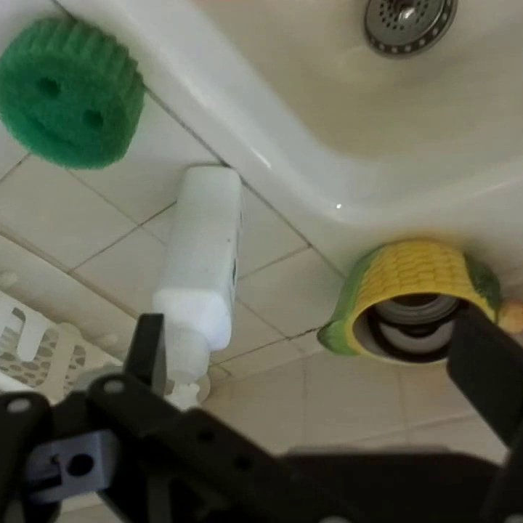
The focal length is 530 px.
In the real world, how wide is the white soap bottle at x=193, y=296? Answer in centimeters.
around 5.0 centimeters
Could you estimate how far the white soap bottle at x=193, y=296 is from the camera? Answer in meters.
around 0.333 meters
